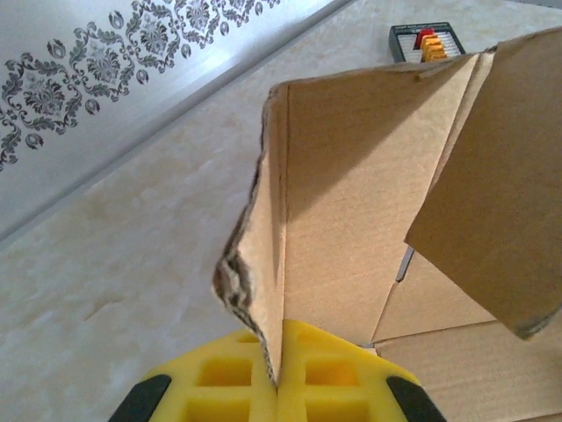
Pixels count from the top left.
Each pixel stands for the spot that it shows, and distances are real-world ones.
the spot at pixel <80, 233>–the spot at pixel <499, 139> distance ... 30 centimeters
the spot at pixel <458, 385> depth from viewpoint ... 18 centimeters
the spot at pixel <491, 28> range from camera ... 42 centimeters
larger camera distance the spot at pixel <516, 99> or the spot at pixel <469, 347> ... The spot at pixel <469, 347>
